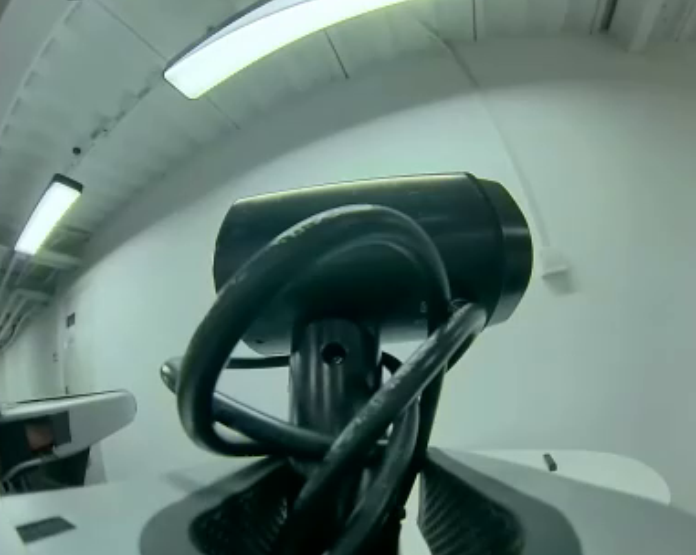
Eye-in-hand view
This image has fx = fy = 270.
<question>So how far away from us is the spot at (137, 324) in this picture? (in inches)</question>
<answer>approx. 60.6 in</answer>
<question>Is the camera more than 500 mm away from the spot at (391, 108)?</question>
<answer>yes</answer>
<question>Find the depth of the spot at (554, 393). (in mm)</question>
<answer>approx. 728 mm</answer>
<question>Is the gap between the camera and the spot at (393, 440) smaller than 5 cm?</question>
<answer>no</answer>
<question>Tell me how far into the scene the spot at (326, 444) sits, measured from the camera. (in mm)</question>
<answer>approx. 83 mm</answer>
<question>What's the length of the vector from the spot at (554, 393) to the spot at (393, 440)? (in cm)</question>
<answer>approx. 98.0 cm</answer>
